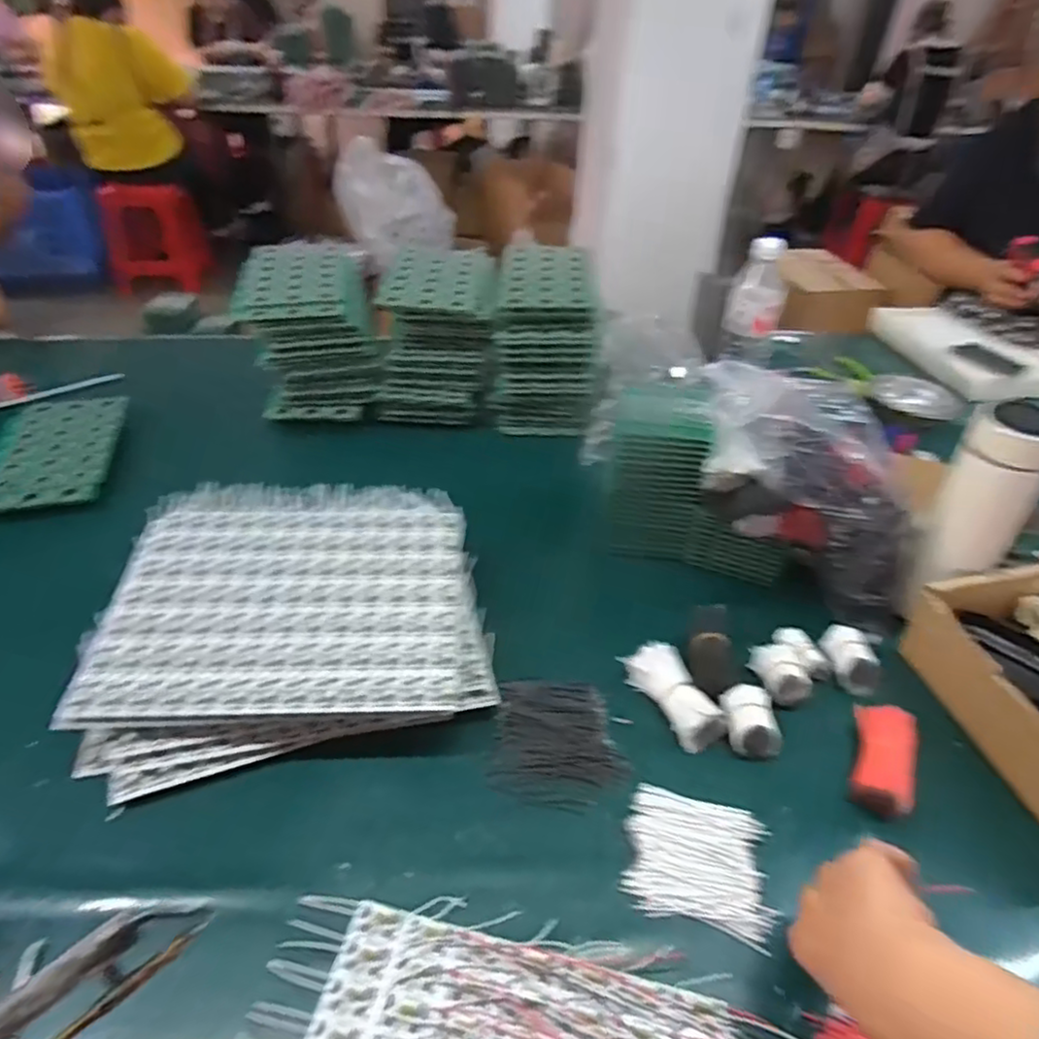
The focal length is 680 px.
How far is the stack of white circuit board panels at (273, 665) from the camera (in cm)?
63.4
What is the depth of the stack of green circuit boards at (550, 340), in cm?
93.2
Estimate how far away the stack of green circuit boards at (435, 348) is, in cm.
93.0
